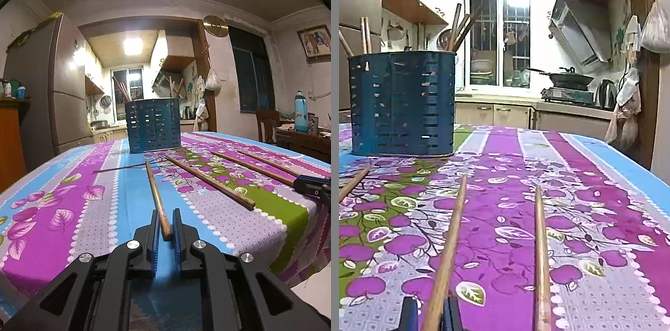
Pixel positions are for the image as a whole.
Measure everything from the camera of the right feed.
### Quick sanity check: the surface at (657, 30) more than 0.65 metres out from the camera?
Yes.

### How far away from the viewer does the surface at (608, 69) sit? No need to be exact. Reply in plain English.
As far as I can tell, the surface at (608, 69) is 2.33 metres from the camera.

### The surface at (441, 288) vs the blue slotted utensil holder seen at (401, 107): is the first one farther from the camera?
No.

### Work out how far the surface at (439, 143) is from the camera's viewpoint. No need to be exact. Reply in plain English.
From the lens, the surface at (439, 143) is about 0.42 metres away.

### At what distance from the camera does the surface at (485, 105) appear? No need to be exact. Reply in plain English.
In camera coordinates, the surface at (485, 105) has a depth of 3.27 metres.

